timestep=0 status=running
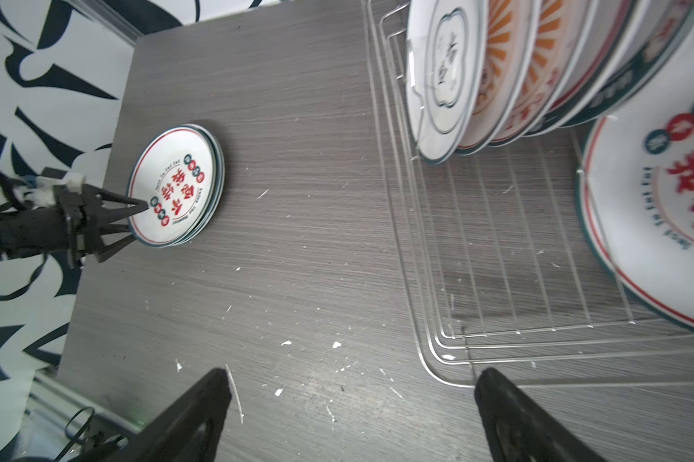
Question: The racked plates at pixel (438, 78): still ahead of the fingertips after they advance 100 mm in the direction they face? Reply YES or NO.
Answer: YES

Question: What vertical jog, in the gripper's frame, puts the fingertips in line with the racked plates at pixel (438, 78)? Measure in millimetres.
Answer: That's 100 mm up, gripper frame.

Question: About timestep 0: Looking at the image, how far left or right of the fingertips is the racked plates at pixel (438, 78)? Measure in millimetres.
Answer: 88 mm to the right, approximately.

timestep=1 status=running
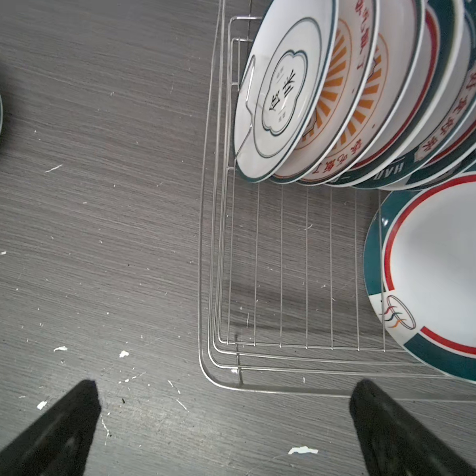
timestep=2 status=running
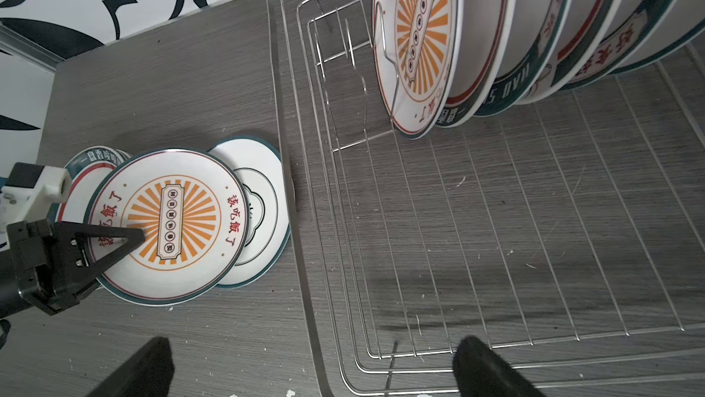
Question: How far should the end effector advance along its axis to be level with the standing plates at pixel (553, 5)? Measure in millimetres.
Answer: About 134 mm.

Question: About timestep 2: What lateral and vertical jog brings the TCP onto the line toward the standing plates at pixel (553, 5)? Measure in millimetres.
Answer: Move the gripper 141 mm to the right and 96 mm up.

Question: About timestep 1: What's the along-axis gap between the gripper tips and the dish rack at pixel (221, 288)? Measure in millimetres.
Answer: The dish rack at pixel (221, 288) is 208 mm ahead.

